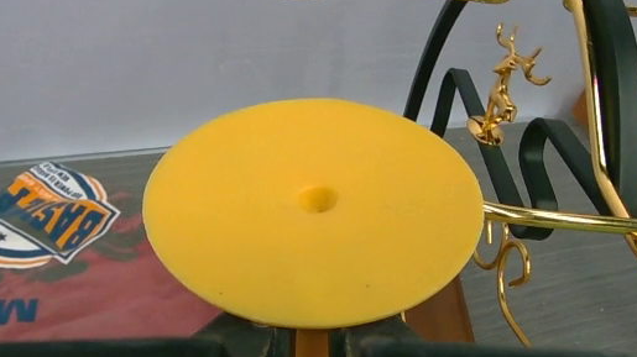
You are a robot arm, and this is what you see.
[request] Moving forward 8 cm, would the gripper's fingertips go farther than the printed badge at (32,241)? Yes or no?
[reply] No
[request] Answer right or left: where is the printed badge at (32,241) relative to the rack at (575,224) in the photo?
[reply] left
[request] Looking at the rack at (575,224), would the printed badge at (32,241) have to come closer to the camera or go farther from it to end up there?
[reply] closer
